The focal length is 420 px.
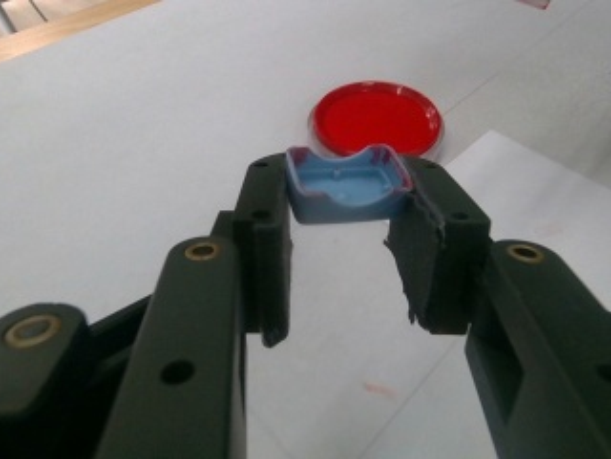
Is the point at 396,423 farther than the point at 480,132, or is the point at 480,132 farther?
the point at 480,132

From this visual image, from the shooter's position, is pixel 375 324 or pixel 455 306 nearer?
pixel 455 306

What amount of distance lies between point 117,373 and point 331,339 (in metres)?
0.117

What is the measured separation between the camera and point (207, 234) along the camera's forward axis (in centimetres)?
21.2

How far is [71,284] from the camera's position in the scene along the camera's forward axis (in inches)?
7.72

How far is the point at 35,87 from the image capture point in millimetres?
307

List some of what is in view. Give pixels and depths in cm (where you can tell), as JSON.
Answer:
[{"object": "red dish", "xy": [377, 115], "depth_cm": 24.9}, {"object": "small blue hollow cap", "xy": [344, 186]}]

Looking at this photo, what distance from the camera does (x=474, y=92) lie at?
28.1cm

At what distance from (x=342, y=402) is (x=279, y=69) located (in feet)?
0.794

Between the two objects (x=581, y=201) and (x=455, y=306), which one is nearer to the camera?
(x=455, y=306)

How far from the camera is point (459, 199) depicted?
0.290 feet

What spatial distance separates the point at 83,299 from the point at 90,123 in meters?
0.139

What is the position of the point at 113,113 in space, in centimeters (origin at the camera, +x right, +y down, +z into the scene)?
(-13.0, -7.8, 28.2)

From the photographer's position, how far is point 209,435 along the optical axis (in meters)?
0.045

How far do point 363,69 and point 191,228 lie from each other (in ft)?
0.590

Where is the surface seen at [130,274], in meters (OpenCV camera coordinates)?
(-0.083, 0.021, 0.198)

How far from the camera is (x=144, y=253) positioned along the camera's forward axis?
206mm

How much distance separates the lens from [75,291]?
0.193m
